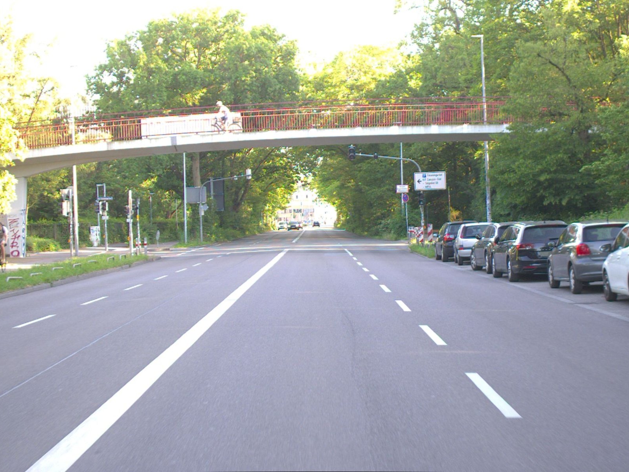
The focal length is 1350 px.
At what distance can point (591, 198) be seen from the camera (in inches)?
2112

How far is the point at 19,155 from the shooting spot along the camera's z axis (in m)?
53.1

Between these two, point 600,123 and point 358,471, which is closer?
point 358,471

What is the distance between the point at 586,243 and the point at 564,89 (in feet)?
91.7

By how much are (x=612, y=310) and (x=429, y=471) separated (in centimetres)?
1500

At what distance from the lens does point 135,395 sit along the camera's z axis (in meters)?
11.6

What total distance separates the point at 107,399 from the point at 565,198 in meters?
43.9

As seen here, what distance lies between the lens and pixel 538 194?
2167 inches

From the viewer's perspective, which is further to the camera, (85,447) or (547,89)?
(547,89)

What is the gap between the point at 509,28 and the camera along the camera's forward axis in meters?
72.4

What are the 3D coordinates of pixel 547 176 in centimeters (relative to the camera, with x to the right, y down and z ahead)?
(934, -237, 5397)

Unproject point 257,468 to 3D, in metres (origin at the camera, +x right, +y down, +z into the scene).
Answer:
(-0.35, 1.41, 8.23)

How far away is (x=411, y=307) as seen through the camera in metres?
23.1

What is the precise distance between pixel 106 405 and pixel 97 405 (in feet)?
0.41

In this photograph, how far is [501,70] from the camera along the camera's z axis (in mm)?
76497

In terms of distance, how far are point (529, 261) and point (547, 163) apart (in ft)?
73.7

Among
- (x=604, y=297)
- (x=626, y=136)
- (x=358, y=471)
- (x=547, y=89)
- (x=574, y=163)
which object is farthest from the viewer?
(x=574, y=163)

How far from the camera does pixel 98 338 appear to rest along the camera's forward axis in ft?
57.9

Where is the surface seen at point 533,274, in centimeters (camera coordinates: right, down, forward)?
(540, 94, 3324)

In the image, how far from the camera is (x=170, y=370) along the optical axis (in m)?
13.5

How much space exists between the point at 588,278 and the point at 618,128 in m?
28.7

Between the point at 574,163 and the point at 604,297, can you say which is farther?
the point at 574,163

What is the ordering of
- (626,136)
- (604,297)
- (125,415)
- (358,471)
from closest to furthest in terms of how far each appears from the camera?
(358,471), (125,415), (604,297), (626,136)
